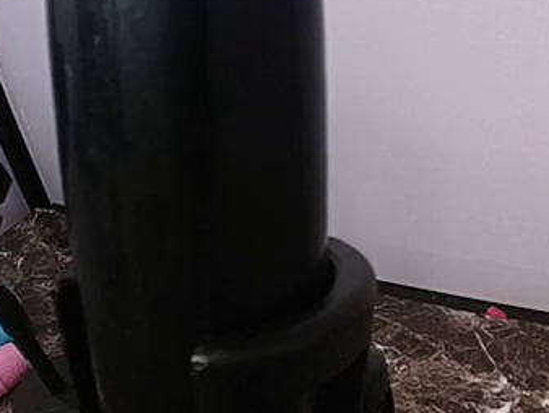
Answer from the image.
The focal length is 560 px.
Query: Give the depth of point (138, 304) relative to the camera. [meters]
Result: Depth: 0.064 meters.
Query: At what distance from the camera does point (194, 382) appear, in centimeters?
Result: I'd estimate 6.5 centimeters.
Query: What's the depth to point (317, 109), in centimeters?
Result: It's roughly 6.8 centimeters from the lens.
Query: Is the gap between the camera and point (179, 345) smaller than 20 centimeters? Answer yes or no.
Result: Yes
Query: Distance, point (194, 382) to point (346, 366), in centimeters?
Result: 2.1 centimeters
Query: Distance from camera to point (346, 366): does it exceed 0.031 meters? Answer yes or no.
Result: Yes
